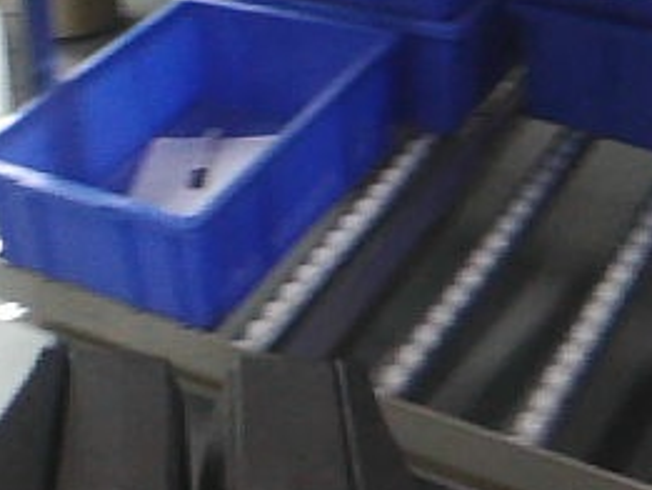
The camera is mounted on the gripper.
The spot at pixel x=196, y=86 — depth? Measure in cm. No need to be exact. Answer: 176 centimeters.
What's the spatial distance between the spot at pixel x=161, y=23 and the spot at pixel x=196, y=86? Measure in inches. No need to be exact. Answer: 5 inches.
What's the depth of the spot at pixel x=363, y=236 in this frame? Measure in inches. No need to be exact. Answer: 60 inches.
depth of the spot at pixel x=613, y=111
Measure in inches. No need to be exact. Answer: 63 inches.
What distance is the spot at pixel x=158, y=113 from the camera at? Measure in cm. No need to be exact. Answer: 170 centimeters.
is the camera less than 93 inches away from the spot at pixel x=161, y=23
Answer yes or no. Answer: Yes.
